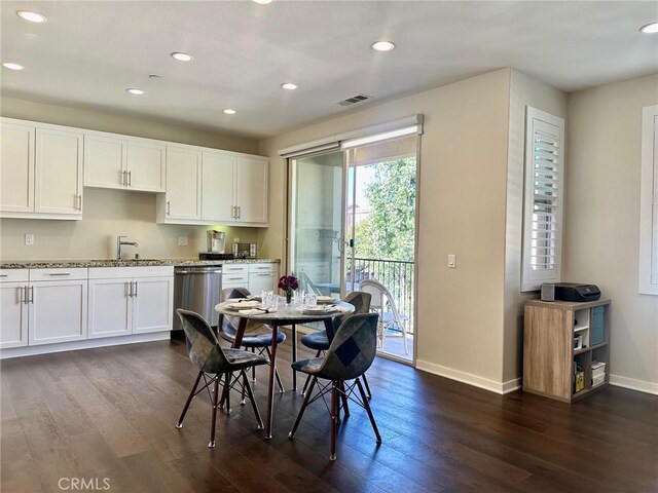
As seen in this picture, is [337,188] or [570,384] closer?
[570,384]

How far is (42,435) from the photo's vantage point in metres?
2.72

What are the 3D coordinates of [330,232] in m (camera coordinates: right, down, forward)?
(0.02, -0.17, 5.62)

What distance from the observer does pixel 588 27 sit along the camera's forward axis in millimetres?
2959

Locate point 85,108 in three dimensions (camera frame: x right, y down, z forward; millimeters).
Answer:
(-2784, -1583, 5152)

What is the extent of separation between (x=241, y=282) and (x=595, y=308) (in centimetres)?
403

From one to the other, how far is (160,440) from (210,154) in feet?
13.4

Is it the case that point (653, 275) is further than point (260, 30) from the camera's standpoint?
Yes

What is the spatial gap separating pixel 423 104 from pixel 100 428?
3776 mm

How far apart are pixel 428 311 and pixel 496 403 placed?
1.07m

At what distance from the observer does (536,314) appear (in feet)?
12.3

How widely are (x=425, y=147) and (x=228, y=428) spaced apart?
9.89ft

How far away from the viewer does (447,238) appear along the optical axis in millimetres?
4148

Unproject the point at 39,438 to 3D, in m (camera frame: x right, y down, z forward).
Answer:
(-1.73, 1.15, 2.70)

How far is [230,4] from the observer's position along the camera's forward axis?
2748 millimetres

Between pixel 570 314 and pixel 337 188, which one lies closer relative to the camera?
pixel 570 314

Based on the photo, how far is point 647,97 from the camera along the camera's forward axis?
3.80 metres

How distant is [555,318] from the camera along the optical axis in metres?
3.63

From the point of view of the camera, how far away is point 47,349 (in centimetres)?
463

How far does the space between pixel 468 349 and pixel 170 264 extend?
346cm

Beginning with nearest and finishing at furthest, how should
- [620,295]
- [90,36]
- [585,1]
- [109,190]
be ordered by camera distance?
1. [585,1]
2. [90,36]
3. [620,295]
4. [109,190]

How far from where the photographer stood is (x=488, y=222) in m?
3.82

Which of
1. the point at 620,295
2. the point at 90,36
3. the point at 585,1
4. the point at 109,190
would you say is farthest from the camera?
the point at 109,190
